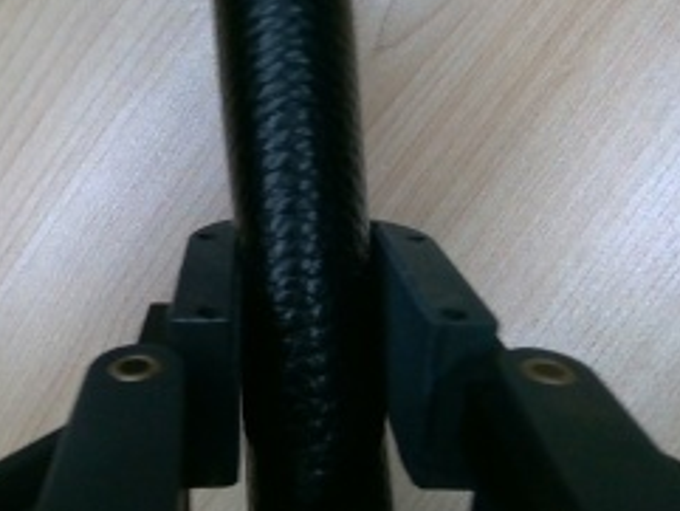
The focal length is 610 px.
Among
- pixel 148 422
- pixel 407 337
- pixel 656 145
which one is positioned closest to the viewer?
pixel 148 422

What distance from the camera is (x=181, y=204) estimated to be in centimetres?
17.6

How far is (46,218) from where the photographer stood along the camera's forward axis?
0.580ft

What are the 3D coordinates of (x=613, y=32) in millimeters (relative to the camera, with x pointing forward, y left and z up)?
(173, -72, 60)

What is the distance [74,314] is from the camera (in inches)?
6.90

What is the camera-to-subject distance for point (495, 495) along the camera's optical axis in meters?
0.07

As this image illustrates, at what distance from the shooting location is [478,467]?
76mm

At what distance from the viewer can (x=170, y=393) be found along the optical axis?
6.7cm

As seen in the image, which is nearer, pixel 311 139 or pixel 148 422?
pixel 148 422

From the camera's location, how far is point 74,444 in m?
0.06

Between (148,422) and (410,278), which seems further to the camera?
(410,278)

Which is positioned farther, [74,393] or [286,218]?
[74,393]

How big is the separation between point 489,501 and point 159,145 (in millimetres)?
140

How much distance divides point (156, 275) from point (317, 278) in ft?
0.32

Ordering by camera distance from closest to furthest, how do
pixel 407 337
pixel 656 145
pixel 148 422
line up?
pixel 148 422, pixel 407 337, pixel 656 145

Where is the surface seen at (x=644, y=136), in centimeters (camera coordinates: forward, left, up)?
(17.2, -7.8, 3.1)

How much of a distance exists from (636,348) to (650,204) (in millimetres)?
37

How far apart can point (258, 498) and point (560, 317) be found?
0.11 metres

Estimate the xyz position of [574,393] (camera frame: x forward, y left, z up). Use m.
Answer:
(0.072, -0.025, -0.015)

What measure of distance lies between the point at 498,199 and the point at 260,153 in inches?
3.78

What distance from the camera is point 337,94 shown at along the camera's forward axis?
0.10 m

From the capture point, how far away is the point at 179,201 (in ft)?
0.58

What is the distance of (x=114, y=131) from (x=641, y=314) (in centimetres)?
15.4
